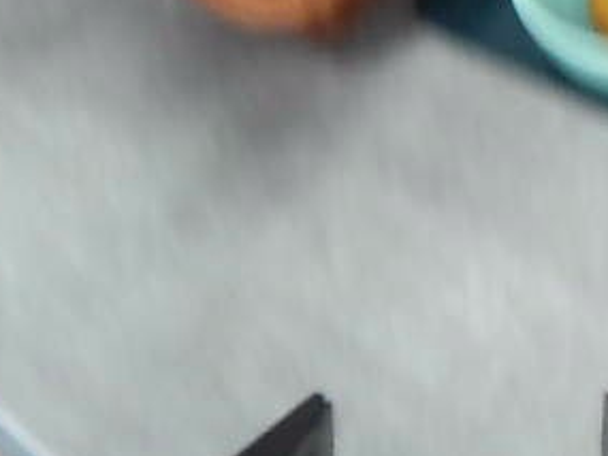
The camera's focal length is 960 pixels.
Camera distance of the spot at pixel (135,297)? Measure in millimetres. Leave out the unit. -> 443
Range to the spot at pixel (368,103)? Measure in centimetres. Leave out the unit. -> 44.5
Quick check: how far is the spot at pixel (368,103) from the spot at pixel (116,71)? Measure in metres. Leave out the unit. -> 0.140
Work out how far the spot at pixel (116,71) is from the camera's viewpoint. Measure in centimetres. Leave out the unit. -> 50.9
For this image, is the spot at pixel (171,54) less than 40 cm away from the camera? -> nope
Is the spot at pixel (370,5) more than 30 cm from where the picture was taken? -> yep
